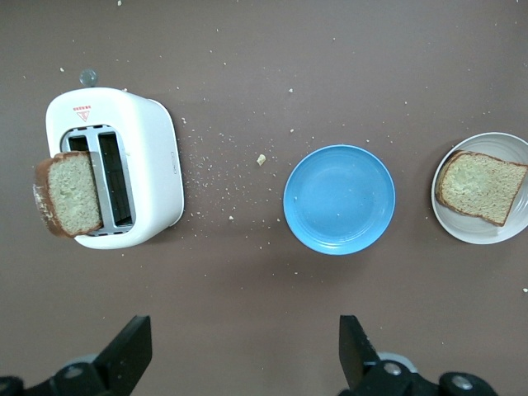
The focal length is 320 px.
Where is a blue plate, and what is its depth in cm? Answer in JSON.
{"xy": [340, 195], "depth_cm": 57.8}
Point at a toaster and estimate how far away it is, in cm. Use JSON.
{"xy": [125, 129], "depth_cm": 41.9}
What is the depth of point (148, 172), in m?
0.439
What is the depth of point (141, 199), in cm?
43.3
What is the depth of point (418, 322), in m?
0.620
